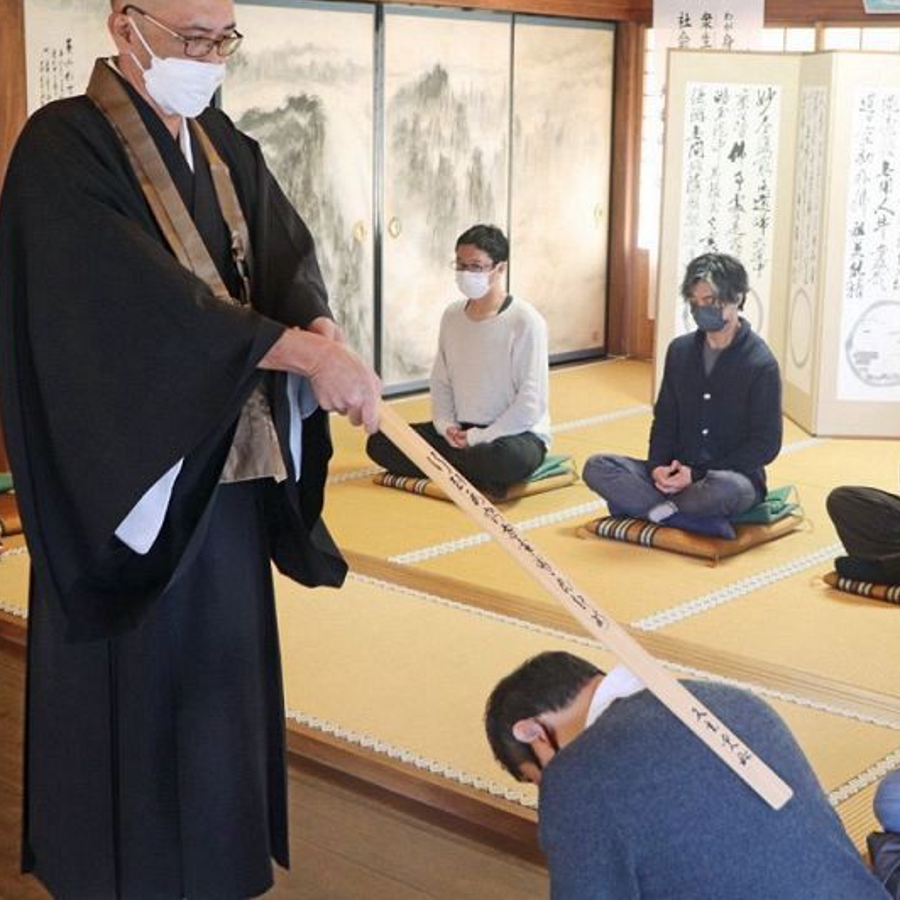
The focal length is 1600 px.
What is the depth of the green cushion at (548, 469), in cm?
622.7
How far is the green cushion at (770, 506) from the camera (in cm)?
557.4
